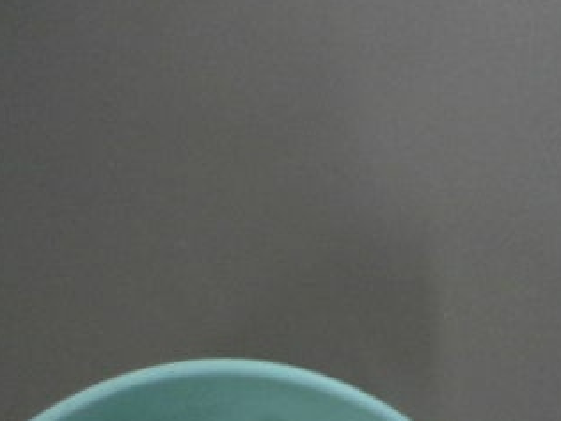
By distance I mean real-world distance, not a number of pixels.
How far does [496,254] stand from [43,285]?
12.4cm

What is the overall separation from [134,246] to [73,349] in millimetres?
31

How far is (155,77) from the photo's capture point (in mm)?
237

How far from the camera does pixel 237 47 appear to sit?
9.29 inches

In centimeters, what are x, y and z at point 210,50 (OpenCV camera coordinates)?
(-2.0, -4.6, 23.6)

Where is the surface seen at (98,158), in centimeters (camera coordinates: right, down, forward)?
(-5.1, -1.5, 23.5)

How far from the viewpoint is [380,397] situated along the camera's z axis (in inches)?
8.85

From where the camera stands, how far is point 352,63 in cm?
23.4

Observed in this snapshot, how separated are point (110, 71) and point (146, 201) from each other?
3.9 cm

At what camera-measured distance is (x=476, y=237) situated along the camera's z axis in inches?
8.94

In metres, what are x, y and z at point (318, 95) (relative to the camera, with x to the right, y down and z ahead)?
(0.011, -0.033, 0.233)

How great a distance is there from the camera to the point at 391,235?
22.8 centimetres

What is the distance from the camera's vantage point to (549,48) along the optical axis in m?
0.231

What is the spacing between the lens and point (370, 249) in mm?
228

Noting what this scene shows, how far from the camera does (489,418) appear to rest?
222mm

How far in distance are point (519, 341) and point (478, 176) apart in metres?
0.047

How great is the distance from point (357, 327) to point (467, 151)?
0.190 ft

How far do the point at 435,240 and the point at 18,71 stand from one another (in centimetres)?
12.7
